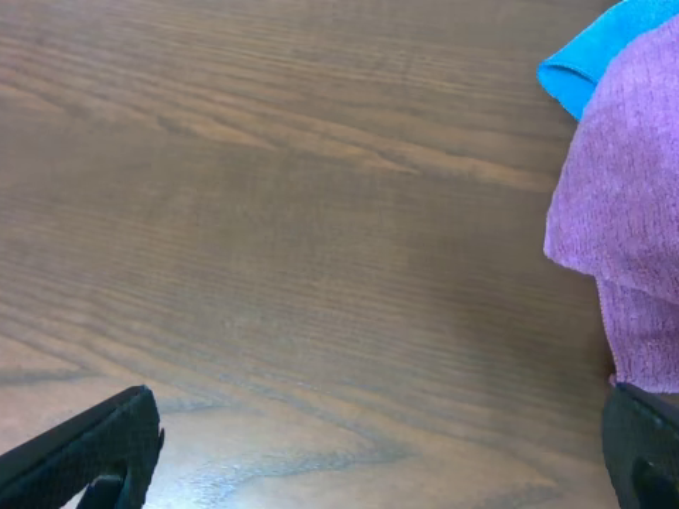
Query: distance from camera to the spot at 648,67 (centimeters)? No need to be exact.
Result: 27 centimetres.
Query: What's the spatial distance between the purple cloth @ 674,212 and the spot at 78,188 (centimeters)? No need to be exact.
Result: 39 centimetres.
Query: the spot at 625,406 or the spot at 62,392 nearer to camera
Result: The spot at 625,406.
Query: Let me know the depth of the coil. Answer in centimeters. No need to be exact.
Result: Not in view.
